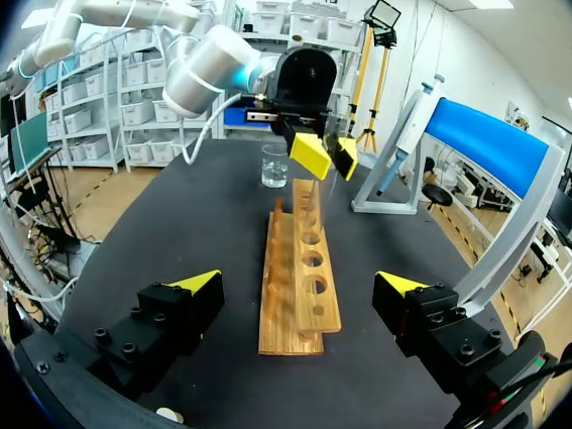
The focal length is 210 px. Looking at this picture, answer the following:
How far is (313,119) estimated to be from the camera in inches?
8.85

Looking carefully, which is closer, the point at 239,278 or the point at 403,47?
the point at 239,278

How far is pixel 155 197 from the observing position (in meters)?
0.40

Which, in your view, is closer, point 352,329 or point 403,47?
point 352,329

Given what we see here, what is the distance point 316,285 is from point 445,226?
2.16 meters

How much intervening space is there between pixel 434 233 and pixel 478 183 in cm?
295.2

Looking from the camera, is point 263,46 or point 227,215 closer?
point 227,215

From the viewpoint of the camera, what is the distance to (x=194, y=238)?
1.066 ft

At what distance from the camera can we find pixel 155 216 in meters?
0.35

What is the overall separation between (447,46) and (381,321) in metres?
3.24

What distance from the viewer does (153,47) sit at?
1342mm

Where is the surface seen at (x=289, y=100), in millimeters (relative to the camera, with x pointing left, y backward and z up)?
(-2, -221, 131)

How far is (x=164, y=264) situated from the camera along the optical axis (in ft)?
0.90

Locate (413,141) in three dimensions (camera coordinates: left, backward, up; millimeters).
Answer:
(-196, -273, 110)

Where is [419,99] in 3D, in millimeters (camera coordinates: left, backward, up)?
(-201, -242, 173)

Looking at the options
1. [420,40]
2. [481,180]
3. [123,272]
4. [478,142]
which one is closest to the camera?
[478,142]

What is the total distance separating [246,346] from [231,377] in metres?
0.04

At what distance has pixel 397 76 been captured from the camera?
1826 mm

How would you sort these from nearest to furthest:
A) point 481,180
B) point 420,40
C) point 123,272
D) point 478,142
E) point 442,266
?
point 478,142
point 123,272
point 442,266
point 420,40
point 481,180

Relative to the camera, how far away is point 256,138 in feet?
6.88

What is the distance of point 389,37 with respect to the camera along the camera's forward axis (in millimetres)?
1229

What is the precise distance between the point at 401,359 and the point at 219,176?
0.51 m

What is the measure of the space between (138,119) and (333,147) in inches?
91.06
